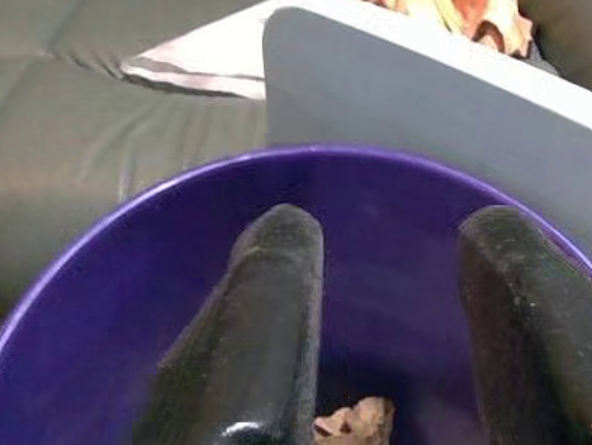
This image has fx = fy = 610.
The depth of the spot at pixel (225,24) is 685mm.
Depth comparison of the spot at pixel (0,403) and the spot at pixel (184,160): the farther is the spot at pixel (184,160).
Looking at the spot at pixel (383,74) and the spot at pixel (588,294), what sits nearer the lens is the spot at pixel (588,294).
